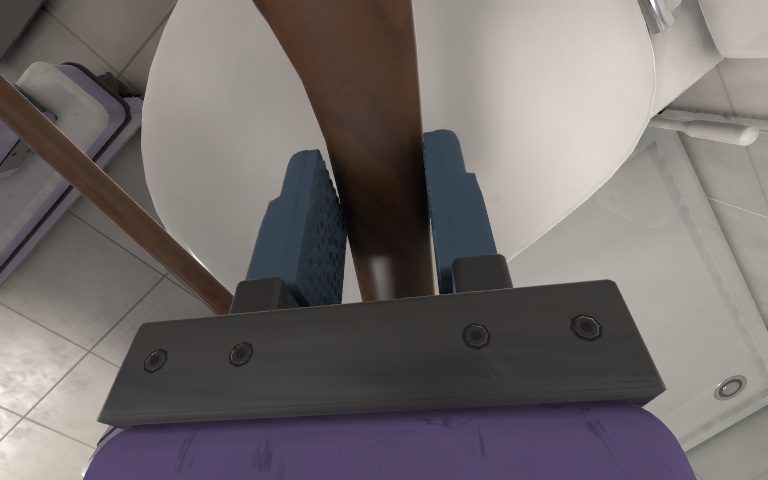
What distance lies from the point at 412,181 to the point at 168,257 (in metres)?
0.103

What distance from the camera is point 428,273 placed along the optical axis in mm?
141

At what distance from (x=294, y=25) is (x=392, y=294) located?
9.7cm

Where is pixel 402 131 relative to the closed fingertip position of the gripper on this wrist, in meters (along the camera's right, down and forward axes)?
(0.007, -0.015, -0.014)

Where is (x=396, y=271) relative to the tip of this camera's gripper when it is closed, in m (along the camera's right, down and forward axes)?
(0.006, 0.032, 0.009)

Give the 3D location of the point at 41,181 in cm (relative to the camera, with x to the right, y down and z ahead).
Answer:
(-50.8, -8.7, 53.5)

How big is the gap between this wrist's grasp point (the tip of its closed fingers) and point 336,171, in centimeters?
1.6

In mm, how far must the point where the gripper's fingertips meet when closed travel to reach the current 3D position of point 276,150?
205

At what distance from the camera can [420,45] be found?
0.285 meters

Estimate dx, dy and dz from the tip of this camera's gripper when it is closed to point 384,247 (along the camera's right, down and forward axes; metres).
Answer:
(0.001, 0.023, 0.005)

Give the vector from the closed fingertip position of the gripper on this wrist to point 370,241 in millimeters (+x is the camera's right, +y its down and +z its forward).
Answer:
(-4, 21, 4)

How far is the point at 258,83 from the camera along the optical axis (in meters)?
0.284

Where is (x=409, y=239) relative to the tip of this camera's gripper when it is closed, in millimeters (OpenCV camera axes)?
(11, 20, 3)

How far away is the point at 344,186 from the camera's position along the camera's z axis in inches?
4.96

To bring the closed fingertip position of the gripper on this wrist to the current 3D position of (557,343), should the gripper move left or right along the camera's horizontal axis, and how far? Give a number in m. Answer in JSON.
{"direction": "right", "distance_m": 0.029}

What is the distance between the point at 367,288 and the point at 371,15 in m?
0.093

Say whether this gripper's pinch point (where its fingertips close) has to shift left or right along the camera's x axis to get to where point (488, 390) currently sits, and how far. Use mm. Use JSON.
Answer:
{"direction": "right", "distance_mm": 17}

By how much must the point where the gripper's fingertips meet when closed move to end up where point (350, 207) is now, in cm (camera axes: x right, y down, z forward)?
(-1.1, 0.9, 0.0)

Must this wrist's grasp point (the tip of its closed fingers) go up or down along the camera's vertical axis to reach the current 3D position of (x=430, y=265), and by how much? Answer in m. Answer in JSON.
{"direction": "down", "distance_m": 0.030}

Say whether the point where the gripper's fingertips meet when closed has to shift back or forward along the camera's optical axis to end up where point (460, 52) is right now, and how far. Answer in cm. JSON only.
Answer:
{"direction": "forward", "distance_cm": 16.1}
